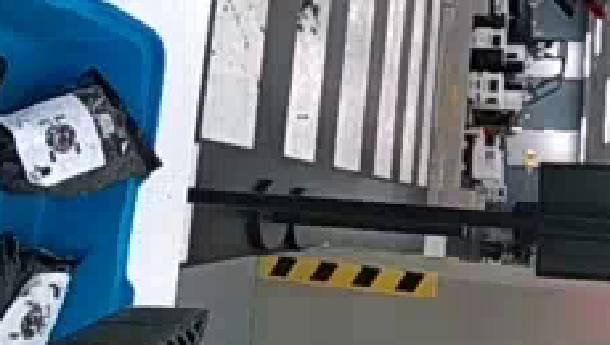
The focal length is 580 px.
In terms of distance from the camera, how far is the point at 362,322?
2.418 metres

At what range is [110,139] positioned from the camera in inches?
18.17

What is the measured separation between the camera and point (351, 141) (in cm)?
375.7

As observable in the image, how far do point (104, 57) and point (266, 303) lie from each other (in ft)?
7.188

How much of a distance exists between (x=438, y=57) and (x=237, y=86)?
15.644 feet

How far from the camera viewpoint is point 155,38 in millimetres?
478

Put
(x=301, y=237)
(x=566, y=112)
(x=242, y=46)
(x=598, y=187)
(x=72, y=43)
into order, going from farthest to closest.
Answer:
(x=566, y=112), (x=301, y=237), (x=242, y=46), (x=598, y=187), (x=72, y=43)

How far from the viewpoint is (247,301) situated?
8.341 ft

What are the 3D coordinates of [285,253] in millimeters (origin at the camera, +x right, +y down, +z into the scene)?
(-79, 381, 2816)

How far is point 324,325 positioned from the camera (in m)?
2.476

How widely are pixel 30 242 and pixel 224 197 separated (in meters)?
1.365

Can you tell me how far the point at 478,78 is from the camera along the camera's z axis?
9063 mm

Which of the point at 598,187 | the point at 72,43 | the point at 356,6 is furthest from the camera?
the point at 356,6

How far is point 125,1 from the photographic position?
0.574 m

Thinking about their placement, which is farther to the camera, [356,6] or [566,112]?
[566,112]

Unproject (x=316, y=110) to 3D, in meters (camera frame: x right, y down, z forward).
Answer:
(0.076, -0.337, 3.133)

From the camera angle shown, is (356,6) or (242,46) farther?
(356,6)

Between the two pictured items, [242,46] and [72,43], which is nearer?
[72,43]

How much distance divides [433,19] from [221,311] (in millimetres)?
4771

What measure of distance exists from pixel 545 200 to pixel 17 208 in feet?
4.556

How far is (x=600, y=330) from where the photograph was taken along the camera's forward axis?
6.810 feet

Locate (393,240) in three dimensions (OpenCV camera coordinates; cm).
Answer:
(80.9, 60.7, 515.4)

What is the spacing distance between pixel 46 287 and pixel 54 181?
0.073m
